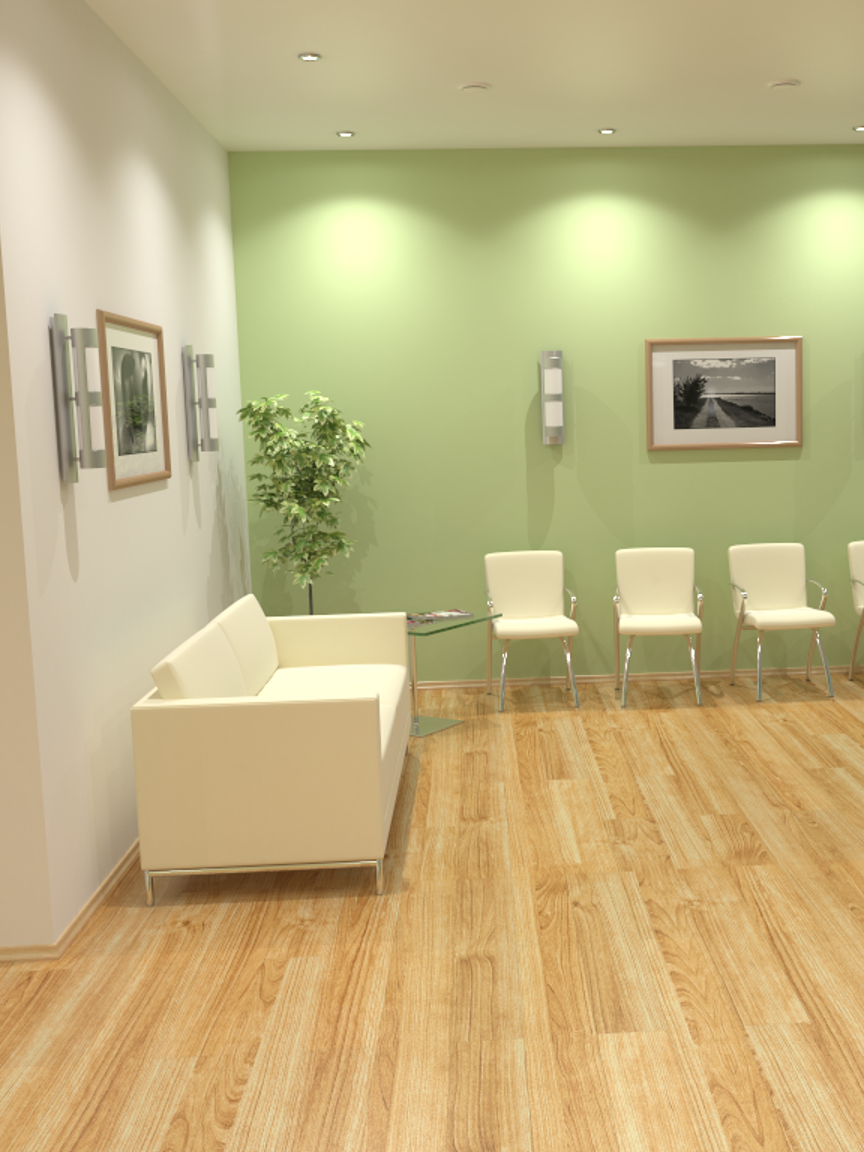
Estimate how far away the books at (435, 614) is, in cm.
749.9
